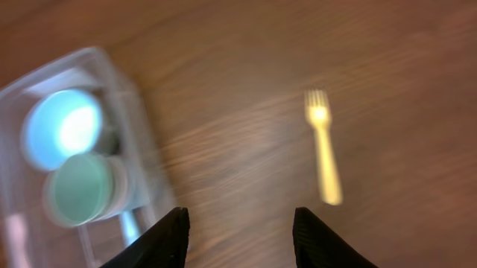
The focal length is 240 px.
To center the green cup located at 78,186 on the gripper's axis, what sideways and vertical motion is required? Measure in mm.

Left: 178 mm and down: 95 mm

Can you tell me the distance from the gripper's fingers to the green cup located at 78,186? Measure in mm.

Roughly 249 mm

